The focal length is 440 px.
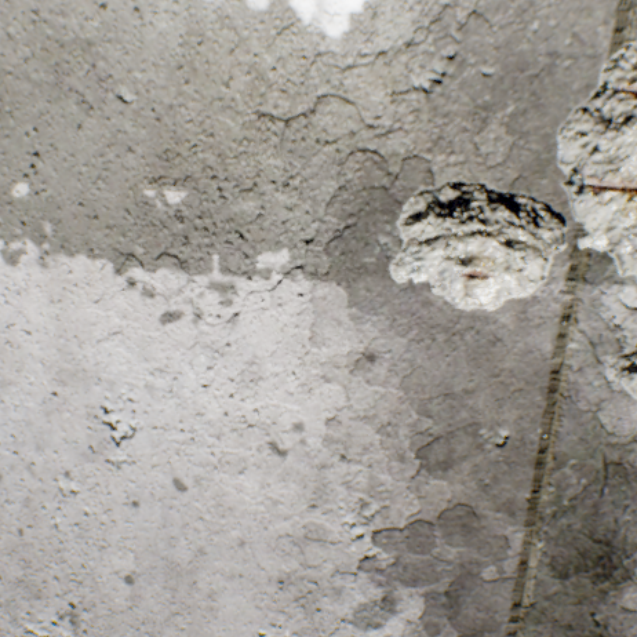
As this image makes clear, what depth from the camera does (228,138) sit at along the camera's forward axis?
1.91 ft

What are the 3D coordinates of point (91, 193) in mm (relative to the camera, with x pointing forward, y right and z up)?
(596, -330, 182)

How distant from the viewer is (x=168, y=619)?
0.77 meters

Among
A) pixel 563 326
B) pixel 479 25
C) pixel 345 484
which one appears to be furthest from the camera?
pixel 345 484

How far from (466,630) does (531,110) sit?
0.80m

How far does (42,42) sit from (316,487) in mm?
762

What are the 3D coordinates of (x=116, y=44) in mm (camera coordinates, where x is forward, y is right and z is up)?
(544, -274, 371)

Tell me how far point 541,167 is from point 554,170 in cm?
2

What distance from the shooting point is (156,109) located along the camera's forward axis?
0.57 meters

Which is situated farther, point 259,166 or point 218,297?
point 218,297

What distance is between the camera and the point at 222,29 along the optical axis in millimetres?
546

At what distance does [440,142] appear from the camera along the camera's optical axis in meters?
0.60

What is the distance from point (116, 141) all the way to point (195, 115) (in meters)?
0.12

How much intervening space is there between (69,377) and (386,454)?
20.0 inches

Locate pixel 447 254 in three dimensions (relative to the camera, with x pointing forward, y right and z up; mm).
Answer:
(639, 178, 93)

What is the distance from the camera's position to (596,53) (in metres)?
0.57

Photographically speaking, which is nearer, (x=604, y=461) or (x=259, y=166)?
(x=259, y=166)

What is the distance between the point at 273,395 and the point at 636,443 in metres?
0.54

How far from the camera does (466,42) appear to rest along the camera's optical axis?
0.56m

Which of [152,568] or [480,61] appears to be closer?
[480,61]

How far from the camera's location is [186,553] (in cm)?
74

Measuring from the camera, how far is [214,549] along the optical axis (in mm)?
744

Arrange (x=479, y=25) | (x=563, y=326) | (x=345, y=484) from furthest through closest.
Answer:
1. (x=345, y=484)
2. (x=563, y=326)
3. (x=479, y=25)
